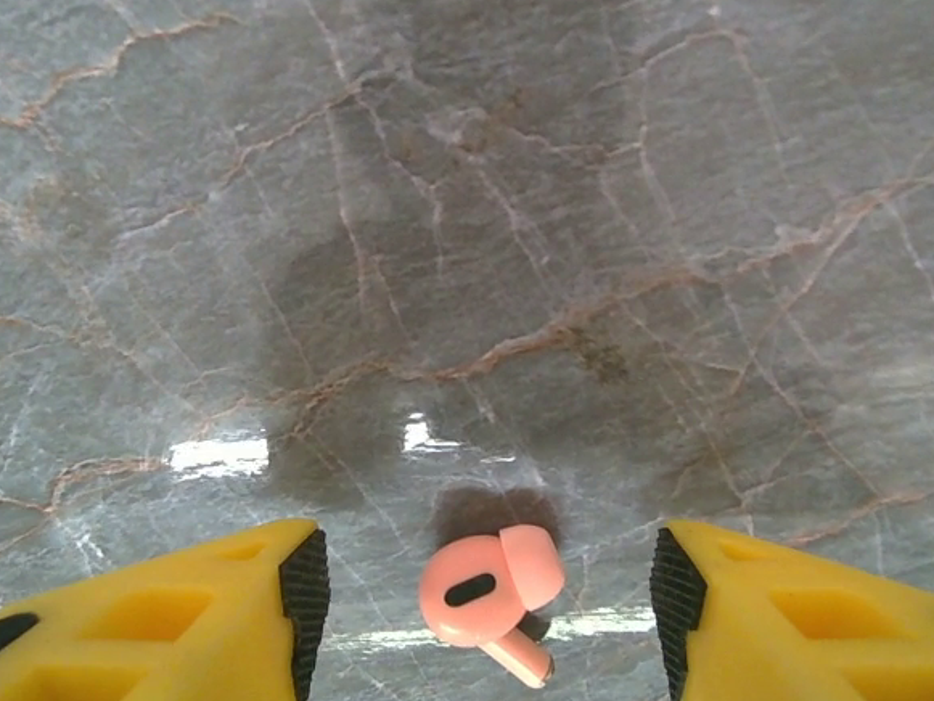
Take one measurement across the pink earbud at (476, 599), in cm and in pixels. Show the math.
True span ~ 1.8 cm
Endpoints: (420, 593), (540, 607)
Apparent span = sqrt((540 - 420)**2 + (607 - 593)**2) = 121 px
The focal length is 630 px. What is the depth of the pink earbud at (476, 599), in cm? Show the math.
Depth = focal length * true span / apparent span = 630 * 1.8 / 121 = 9.4 cm
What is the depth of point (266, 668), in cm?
7.1
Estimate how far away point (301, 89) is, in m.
0.08
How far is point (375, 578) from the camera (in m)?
0.11
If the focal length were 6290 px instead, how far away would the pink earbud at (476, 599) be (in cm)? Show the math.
Depth = focal length * true span / apparent span = 6290 * 1.8 / 121 = 93.6 cm
